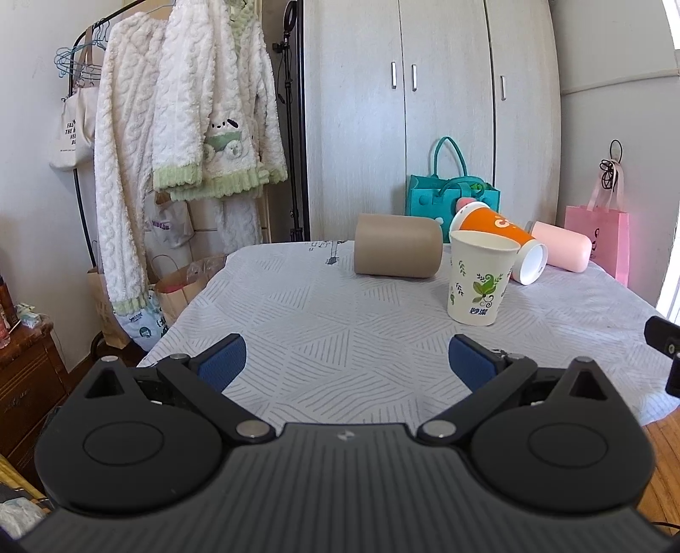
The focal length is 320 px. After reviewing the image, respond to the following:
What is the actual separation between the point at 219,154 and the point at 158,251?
78.4cm

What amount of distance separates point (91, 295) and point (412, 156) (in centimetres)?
146.4

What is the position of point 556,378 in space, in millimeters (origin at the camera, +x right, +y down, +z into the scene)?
(67, 37, 79)

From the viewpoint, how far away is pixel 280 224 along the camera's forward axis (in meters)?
1.366

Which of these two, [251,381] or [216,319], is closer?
[251,381]

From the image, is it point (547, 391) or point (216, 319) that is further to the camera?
point (216, 319)

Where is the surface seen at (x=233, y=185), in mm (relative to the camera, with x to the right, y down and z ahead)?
(-279, -191, 745)

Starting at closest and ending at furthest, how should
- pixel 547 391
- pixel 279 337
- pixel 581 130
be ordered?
pixel 547 391
pixel 279 337
pixel 581 130

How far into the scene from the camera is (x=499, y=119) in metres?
1.003

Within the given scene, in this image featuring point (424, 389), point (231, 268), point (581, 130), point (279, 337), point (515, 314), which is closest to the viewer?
point (424, 389)

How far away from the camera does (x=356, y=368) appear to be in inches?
9.26

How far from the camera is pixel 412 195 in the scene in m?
0.906

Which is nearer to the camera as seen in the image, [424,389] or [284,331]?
[424,389]

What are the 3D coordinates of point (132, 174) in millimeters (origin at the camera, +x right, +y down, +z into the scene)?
(-605, -248, 734)

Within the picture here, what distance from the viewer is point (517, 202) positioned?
1.117 m

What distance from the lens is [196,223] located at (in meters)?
1.240

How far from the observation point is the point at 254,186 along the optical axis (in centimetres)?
78.8

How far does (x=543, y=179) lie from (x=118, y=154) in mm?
1509

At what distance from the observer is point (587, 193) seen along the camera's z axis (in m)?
0.941

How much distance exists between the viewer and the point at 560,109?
3.240 feet

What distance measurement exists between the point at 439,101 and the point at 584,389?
1122mm

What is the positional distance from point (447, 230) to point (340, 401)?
2.725ft

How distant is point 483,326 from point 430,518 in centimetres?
27.5
